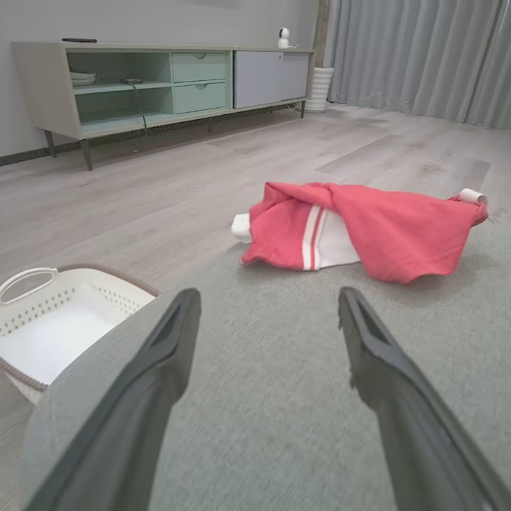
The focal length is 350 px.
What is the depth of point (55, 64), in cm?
134.2
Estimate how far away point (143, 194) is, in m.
1.399
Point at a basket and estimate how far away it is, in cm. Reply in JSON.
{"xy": [55, 307], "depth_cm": 73.9}
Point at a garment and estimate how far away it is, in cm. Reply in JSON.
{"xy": [326, 224], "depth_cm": 33.2}
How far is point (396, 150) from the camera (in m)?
2.162
